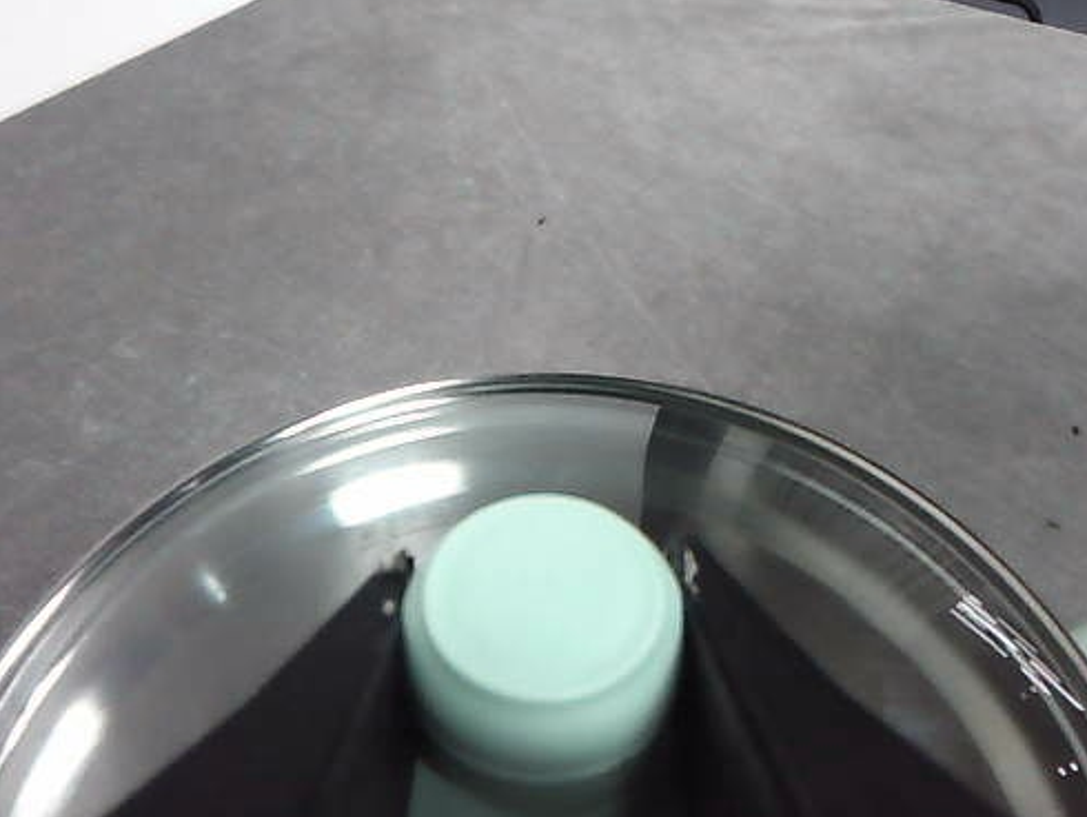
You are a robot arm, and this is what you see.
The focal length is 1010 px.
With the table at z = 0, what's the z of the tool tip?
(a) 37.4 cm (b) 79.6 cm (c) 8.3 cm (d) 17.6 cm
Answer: d
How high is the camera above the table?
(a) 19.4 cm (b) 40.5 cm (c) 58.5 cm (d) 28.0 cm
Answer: d
